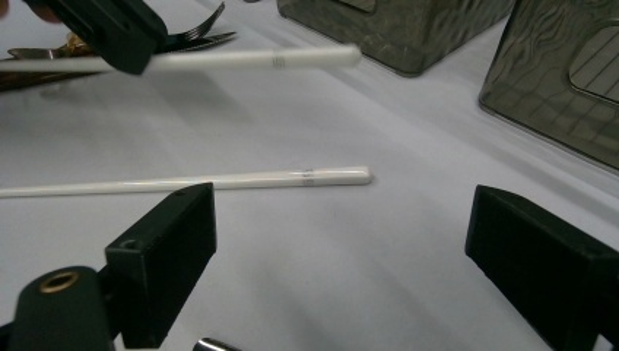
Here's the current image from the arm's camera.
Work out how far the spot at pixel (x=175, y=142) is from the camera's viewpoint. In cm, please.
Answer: 18.9 cm.
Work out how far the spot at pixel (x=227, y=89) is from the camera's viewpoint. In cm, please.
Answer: 21.7 cm.
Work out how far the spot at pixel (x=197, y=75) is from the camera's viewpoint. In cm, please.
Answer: 23.2 cm.
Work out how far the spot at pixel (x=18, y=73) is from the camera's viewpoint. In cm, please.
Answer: 23.2 cm.
